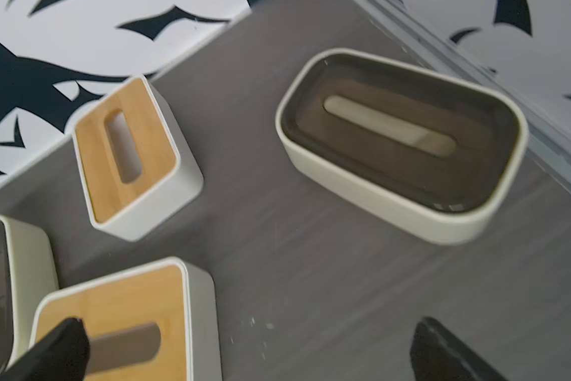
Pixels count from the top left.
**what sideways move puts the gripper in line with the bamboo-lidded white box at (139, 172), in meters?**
It comes to 0.136m to the left.

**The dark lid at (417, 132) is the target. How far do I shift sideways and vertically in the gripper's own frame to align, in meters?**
The gripper should go 0.136m to the right and 0.033m down.

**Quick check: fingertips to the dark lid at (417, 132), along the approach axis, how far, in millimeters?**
The dark lid at (417, 132): 195mm.

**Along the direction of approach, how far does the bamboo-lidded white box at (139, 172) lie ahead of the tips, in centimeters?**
It's 27.1cm.

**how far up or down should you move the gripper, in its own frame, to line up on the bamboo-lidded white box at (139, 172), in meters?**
Shift 0.117m down.

